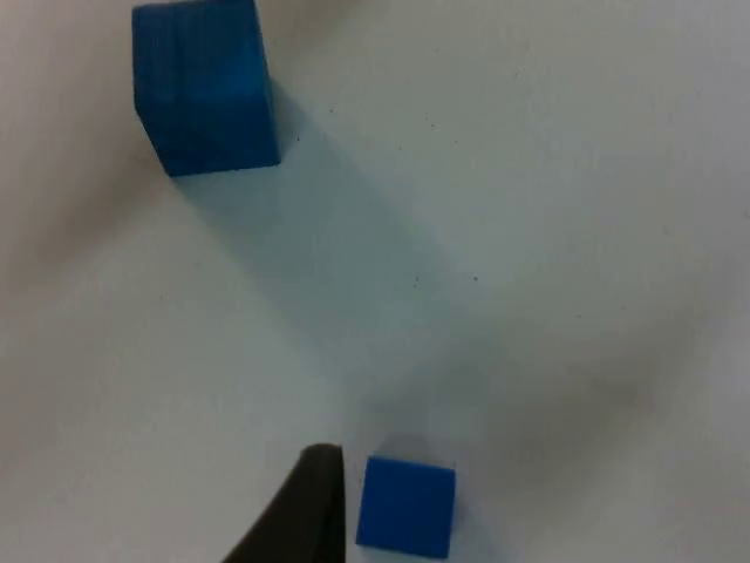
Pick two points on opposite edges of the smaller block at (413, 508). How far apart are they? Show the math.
Real span ≈ 2.9 cm
Endpoints: (363, 500), (452, 515)
Apparent span = √((452 - 363)² + (515 - 500)²) = 90 px
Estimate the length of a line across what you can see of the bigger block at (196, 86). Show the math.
Real span ≈ 5.3 cm
Endpoints: (133, 94), (270, 78)
Apparent span = √((270 - 133)² + (94 - 78)²) = 138 px
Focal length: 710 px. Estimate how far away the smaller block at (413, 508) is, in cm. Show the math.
Depth = focal length · real span / apparent span = 710 · 2.9 / 90 = 22.9 cm
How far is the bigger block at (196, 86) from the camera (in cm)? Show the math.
Depth = focal length · real span / apparent span = 710 · 5.3 / 138 = 27.3 cm
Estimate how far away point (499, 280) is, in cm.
29.9
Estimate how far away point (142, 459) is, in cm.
26.9
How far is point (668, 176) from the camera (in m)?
0.319
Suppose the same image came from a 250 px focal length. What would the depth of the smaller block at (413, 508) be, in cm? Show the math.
Depth = focal length · real span / apparent span = 250 · 2.9 / 90 = 8.1 cm
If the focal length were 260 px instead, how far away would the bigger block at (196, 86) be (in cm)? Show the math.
Depth = focal length · real span / apparent span = 260 · 5.3 / 138 = 10.0 cm
